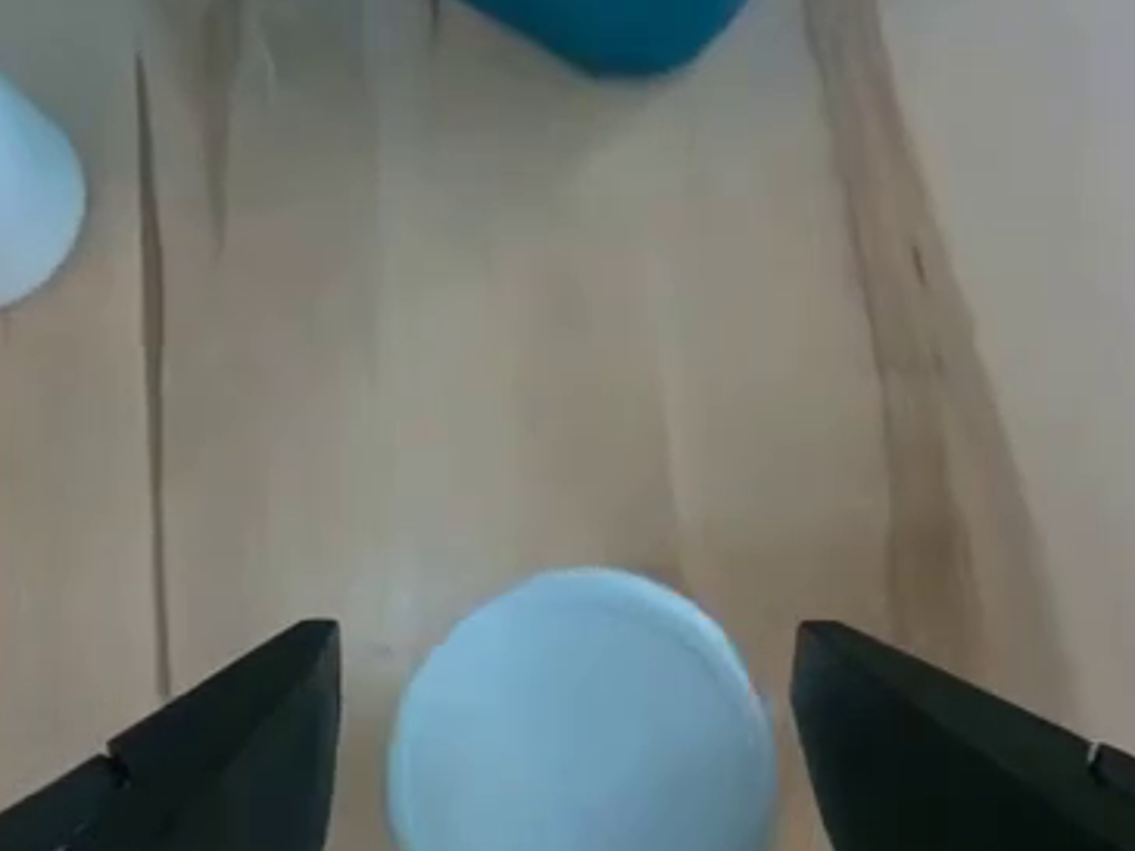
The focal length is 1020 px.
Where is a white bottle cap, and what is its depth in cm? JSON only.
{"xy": [584, 743], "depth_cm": 8.8}
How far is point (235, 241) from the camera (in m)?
0.179
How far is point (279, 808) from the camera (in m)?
0.082
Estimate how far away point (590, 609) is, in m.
0.090
